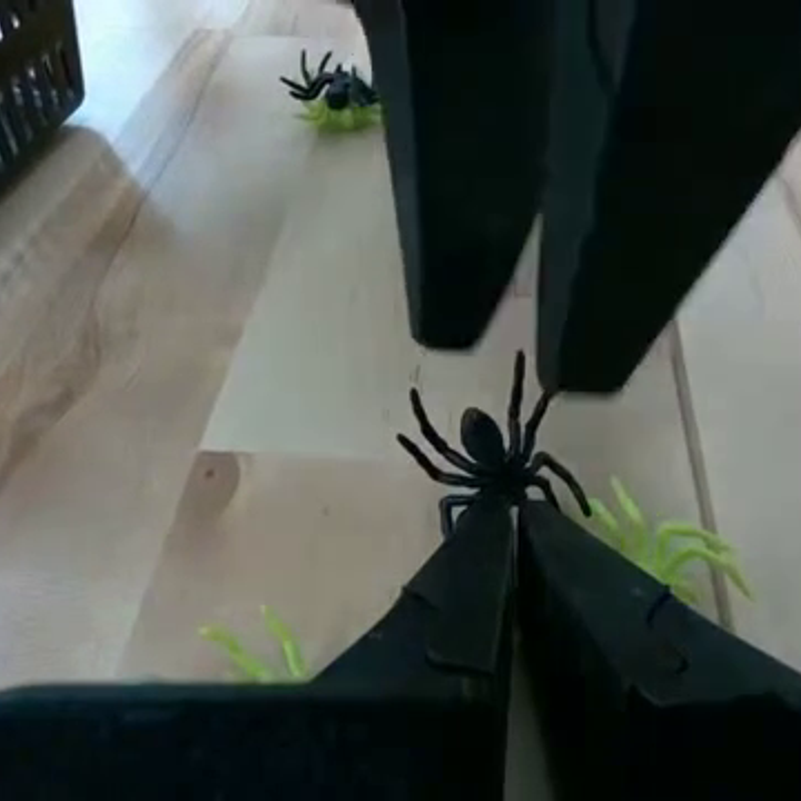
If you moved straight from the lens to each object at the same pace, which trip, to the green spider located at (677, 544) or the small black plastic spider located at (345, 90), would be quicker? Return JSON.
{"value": "the green spider"}
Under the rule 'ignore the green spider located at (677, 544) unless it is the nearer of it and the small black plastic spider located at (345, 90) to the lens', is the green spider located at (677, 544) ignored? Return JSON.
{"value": "no"}
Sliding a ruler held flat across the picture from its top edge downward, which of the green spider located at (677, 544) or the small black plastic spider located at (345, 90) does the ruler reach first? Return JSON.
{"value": "the small black plastic spider"}
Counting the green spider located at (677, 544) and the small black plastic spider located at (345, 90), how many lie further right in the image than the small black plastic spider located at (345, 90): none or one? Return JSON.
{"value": "one"}
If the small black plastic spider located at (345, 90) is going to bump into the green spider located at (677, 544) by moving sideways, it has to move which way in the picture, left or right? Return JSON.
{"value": "right"}
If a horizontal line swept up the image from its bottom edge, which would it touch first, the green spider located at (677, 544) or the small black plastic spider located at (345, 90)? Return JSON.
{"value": "the green spider"}
